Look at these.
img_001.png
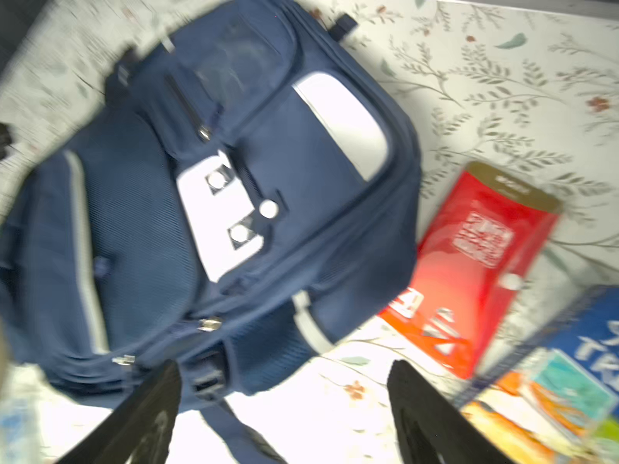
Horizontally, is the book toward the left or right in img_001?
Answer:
right
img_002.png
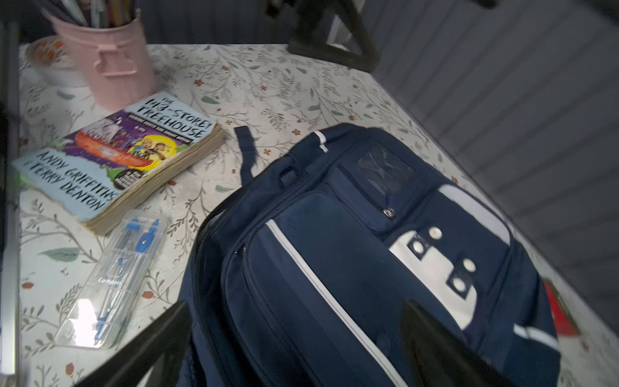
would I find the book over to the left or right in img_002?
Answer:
left
